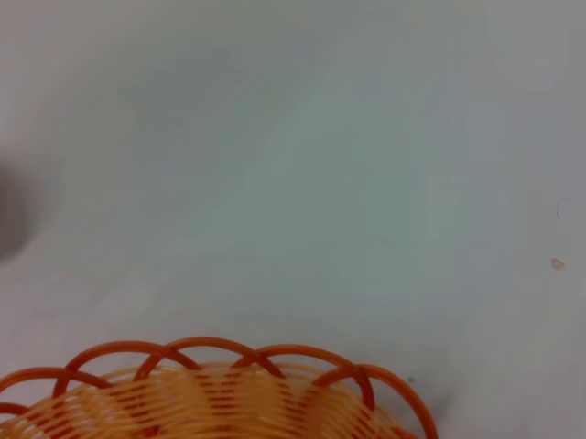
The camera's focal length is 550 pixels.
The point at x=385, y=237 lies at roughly 0.25m from the camera.
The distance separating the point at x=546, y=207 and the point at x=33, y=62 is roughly 0.27m.
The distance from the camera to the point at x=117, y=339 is 0.23m.
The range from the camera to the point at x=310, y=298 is 0.24m.
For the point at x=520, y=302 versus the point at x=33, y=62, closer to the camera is the point at x=520, y=302.
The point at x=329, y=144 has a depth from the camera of 0.27m.
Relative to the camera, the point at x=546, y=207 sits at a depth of 0.25m.
